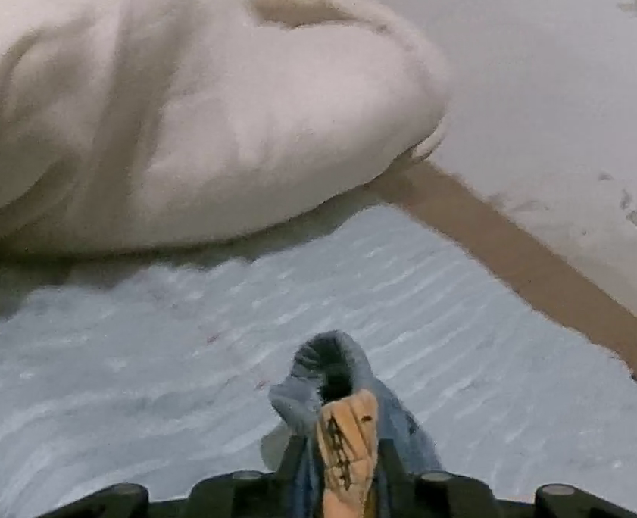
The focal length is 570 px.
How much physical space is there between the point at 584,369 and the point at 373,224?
279mm

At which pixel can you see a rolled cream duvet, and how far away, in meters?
(20, 81), 0.176 meters

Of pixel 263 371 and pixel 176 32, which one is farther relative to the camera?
pixel 263 371

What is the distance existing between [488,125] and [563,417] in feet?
3.872

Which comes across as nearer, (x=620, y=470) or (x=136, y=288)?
(x=136, y=288)

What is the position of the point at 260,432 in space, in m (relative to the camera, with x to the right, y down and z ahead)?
(-0.028, 0.081, 0.256)

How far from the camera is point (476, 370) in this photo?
430 millimetres

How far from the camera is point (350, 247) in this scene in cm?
53.4

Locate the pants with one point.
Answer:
(347, 467)

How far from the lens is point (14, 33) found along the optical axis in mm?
171

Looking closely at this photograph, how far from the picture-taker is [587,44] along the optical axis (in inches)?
50.95

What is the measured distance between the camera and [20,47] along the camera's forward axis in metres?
0.173

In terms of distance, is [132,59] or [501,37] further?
[501,37]

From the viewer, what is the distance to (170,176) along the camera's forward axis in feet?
0.986

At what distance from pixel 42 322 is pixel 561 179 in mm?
1398

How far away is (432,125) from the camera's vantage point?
84.2cm

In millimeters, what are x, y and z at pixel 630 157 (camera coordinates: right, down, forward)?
(790, -279, 1273)

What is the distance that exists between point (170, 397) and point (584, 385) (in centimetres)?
43.4

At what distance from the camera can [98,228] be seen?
0.280 metres
